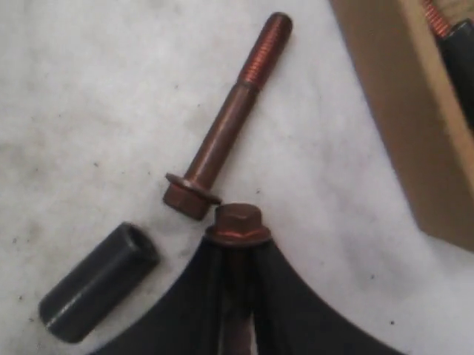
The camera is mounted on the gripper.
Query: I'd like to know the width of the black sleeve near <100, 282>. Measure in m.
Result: Roughly 0.018 m.
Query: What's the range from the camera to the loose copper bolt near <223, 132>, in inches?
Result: Roughly 4.7 in.
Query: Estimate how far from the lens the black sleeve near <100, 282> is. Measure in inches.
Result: Roughly 4.3 in.
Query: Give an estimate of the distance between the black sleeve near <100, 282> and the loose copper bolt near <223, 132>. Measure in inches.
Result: Roughly 2.3 in.
